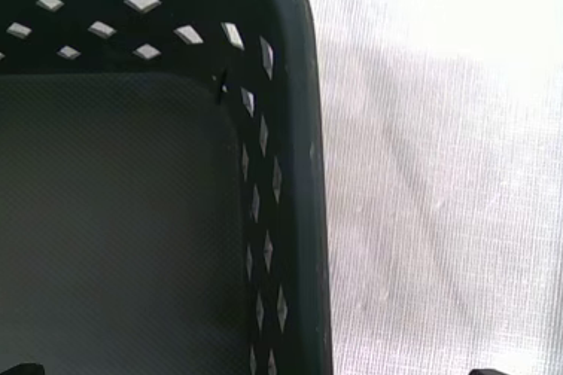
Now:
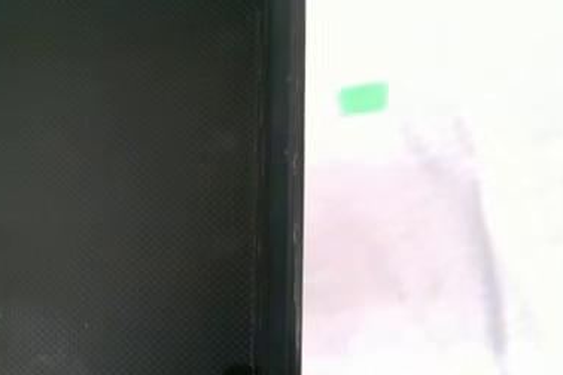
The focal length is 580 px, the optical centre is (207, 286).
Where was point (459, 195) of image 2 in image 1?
out of view
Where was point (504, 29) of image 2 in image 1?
out of view
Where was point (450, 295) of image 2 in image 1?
[499, 210]
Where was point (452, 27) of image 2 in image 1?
out of view
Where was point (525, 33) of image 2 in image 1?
out of view
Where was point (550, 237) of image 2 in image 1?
out of view
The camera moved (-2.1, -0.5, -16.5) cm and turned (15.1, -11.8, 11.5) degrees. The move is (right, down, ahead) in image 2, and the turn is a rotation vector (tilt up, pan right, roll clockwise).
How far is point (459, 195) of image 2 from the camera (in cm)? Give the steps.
Same point in image 1: out of view, so can't triangulate
Estimated depth ~ 31.6 cm
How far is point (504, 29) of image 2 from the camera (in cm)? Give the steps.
Same point in image 1: out of view, so can't triangulate
Estimated depth ~ 34.0 cm
